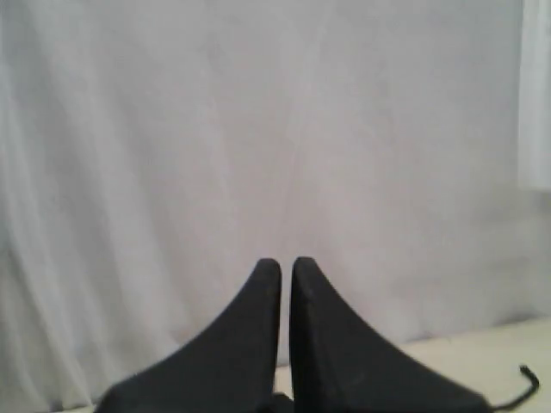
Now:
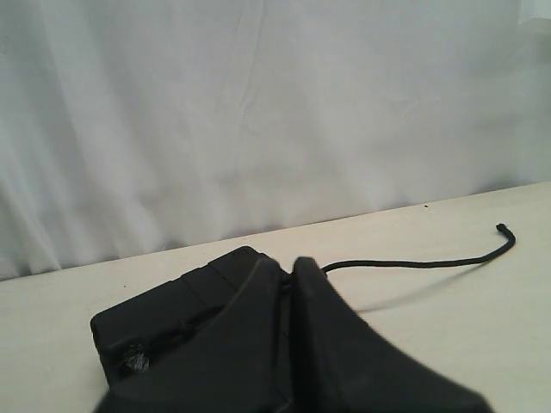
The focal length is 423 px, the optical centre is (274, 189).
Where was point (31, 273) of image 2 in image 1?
[62, 408]
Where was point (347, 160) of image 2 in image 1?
[369, 295]
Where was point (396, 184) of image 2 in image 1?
[418, 317]
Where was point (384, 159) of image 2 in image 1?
[404, 294]
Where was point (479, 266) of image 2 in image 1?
out of view
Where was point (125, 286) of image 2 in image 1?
out of view
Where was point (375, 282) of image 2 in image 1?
out of view
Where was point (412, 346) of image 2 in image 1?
out of view
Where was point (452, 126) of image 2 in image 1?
[465, 264]
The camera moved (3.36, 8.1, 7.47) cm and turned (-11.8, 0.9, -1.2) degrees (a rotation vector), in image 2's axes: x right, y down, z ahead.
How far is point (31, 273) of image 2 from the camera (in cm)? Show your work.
Match in image 1: (62, 408)
Lens distortion: small
Corrected for the turn = (62, 408) rotated by (11.8, -0.9, 1.2) degrees = (67, 304)
Disparity in x = 67 − 31 = 36 px
Pixels from centre = 67 − 274 = -207 px
Depth = (focal length × move right − pixels from centre × move ahead) / disparity = (423 × 3.36 − (-207) × 7.47) / 36 = (1421.28 − (-1546.29)) / 36 = 2967.57 / 36 = 82.4 cm
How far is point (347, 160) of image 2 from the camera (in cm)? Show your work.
Match in image 1: (369, 295)
Lens distortion: small
Corrected for the turn = (369, 295) rotated by (11.8, -0.9, 1.2) degrees = (358, 207)
Disparity in y = 207 − 160 = 47 px
Pixels from centre = 207 − 189 = 18 px
Depth = (focal length × move down − pixels from centre × move ahead) / disparity = (423 × 8.1 − 18 × 7.47) / 47 = (3426.3 − 134.46) / 47 = 3291.84 / 47 = 70.0 cm
